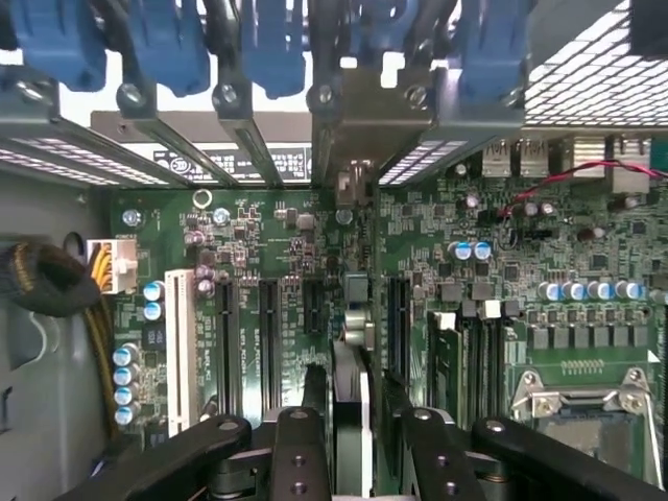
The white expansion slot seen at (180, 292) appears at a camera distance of 18.3 cm.
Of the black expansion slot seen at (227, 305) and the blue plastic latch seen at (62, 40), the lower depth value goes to the blue plastic latch.
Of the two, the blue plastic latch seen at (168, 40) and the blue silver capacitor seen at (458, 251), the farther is the blue silver capacitor.
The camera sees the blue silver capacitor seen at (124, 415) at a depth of 18.6 cm.
